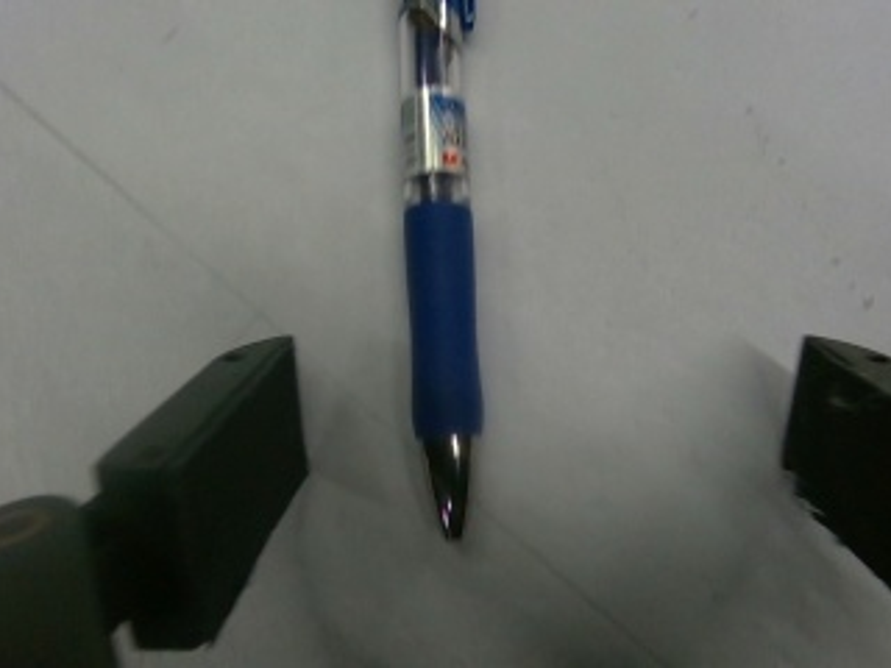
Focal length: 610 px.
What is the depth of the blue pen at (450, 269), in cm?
10.2
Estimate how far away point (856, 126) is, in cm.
11.2
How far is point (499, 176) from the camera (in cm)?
11.2
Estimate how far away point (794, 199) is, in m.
0.110
